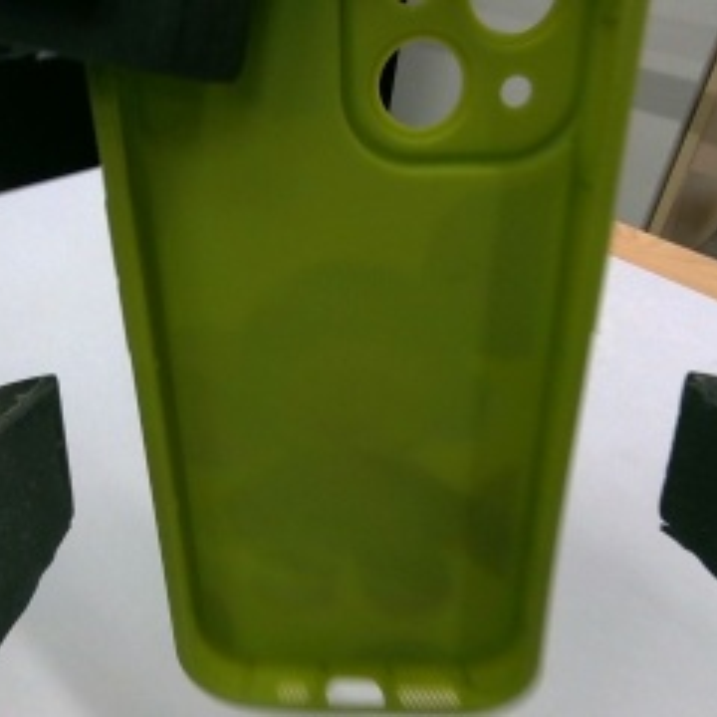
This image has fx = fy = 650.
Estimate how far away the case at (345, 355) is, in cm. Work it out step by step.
True size ~ 6.7 cm
Edges: (132, 355), (587, 355)
Size in pixels = 587 - 132 = 455 px
Depth = focal length * true size / size in pixels = 650 * 6.7 / 455 = 9.6 cm
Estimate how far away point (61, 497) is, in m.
0.104
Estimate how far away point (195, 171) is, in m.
0.088
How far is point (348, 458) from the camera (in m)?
0.105
